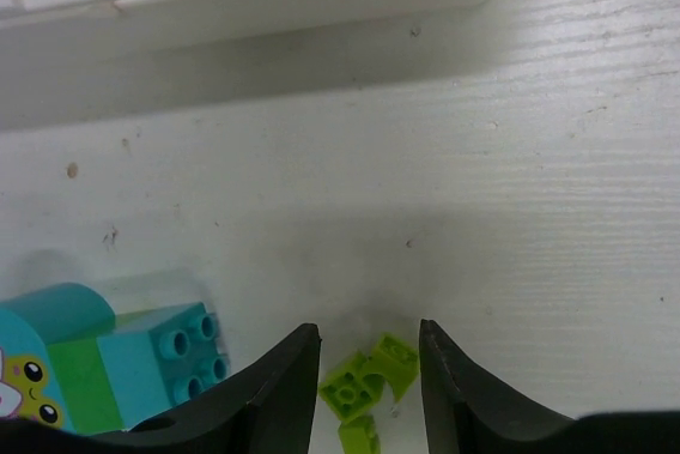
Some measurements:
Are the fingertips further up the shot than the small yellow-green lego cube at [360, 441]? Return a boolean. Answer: true
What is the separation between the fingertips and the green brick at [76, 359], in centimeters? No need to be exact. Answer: roughly 9 centimeters
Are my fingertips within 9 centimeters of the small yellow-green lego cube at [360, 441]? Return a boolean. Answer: true
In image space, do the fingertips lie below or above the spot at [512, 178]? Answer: below
